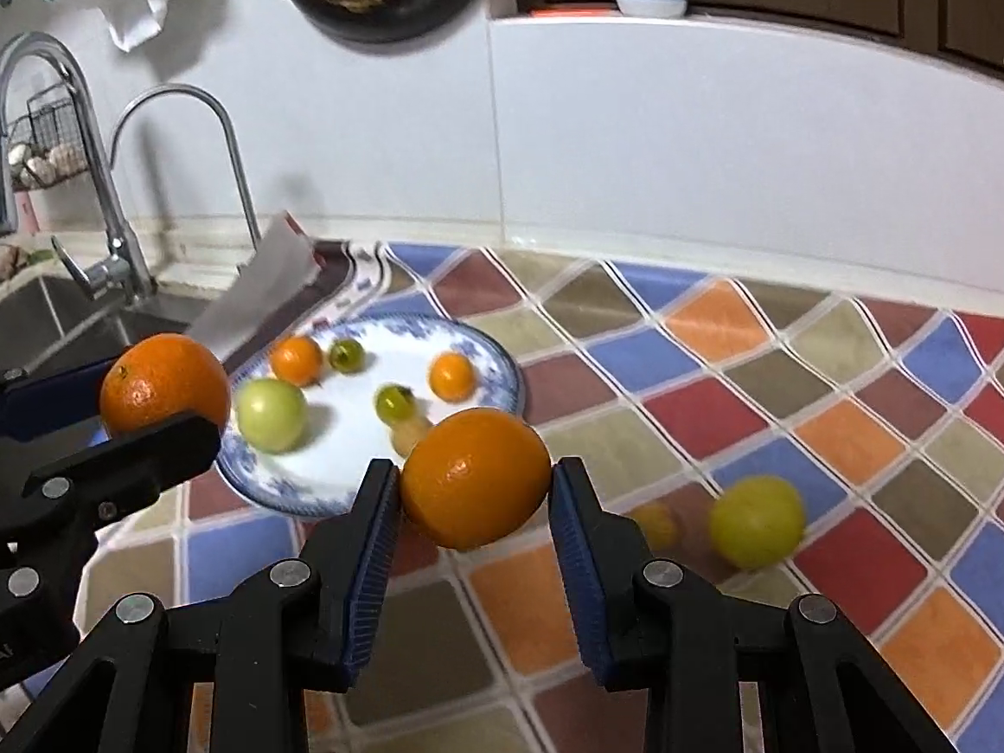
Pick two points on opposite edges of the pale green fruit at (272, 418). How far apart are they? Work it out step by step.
True size ≈ 5.0 cm
Opposite edges: (267, 377), (277, 456)
Size in the image = √((277 − 267)² + (456 − 377)²) = 80 px
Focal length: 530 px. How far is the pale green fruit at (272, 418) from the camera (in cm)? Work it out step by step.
Depth = focal length × true size ÷ size in the image = 530 × 5.0 ÷ 80 = 33.1 cm
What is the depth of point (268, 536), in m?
0.278
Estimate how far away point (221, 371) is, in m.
0.143
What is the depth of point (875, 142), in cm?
31.9
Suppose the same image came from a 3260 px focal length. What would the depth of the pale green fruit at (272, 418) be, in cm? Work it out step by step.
Depth = focal length × true size ÷ size in the image = 3260 × 5.0 ÷ 80 = 203.8 cm
